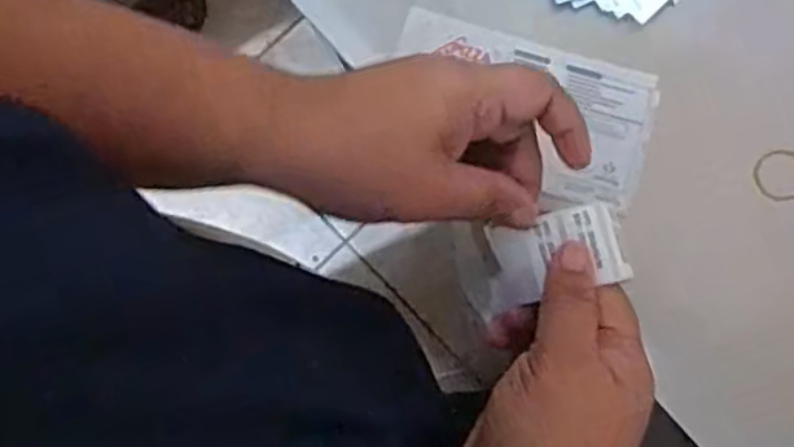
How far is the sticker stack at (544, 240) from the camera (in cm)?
35.2
